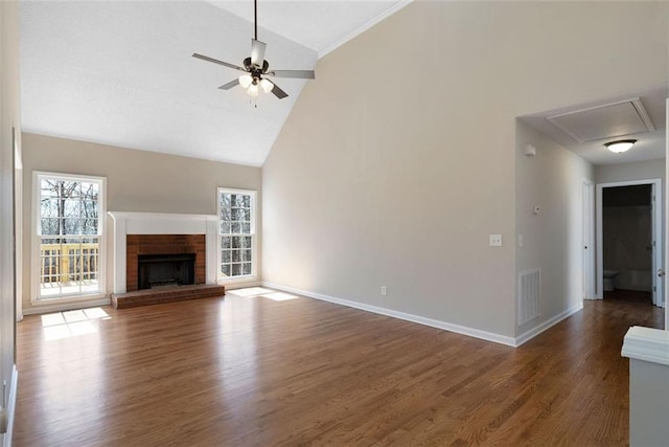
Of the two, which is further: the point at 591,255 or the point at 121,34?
the point at 591,255

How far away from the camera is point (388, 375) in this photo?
2.98 meters

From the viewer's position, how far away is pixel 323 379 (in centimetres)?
291

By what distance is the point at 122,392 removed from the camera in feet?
8.80

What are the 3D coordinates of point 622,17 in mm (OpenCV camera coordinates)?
(2488, -1779, 2986)

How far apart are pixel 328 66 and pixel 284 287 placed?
4182 mm

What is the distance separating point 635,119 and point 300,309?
4.74 meters

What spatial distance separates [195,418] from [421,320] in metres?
3.06

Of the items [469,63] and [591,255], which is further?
[591,255]

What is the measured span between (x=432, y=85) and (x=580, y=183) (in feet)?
10.0

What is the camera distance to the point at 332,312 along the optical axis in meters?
5.18

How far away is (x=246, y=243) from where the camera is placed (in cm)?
757

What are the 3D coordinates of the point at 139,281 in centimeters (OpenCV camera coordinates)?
(-347, 102, 616)

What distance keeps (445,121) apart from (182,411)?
3.98 m

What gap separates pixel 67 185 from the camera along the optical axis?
5.48 meters

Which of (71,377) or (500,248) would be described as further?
(500,248)

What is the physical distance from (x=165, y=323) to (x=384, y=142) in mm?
3898

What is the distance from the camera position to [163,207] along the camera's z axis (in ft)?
20.7

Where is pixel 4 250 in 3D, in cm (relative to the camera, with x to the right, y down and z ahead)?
(-173, 14, 182)

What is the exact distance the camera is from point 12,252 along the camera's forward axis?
7.79ft

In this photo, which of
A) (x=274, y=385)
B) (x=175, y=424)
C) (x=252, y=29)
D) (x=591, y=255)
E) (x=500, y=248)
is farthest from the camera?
(x=591, y=255)

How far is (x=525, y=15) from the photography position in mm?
3539

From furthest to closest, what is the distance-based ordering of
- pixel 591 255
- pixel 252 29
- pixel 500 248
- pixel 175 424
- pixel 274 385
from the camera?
1. pixel 591 255
2. pixel 252 29
3. pixel 500 248
4. pixel 274 385
5. pixel 175 424
